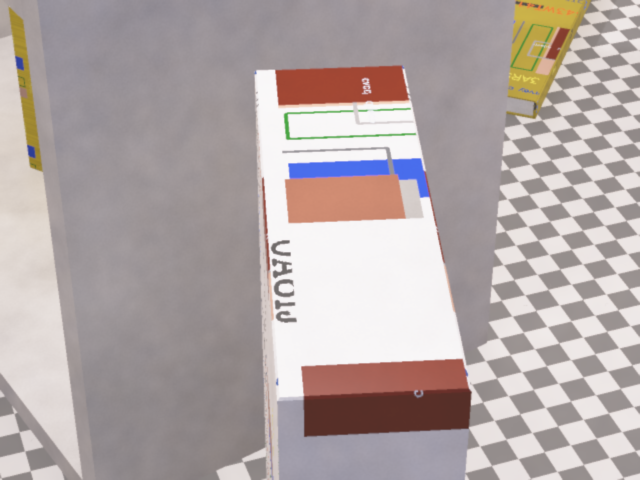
Measured from the camera, the surface at (422, 142) is 81 centimeters away.
Measured from the camera, the surface at (335, 184) is 57 centimeters away.
Measured from the camera, the surface at (543, 64) is 114 centimeters away.
Measured from the camera, the surface at (11, 173) is 103 centimeters away.
Measured from the camera, the surface at (462, 321) is 90 centimeters away.
Measured from the camera, the surface at (470, 151) is 83 centimeters away.
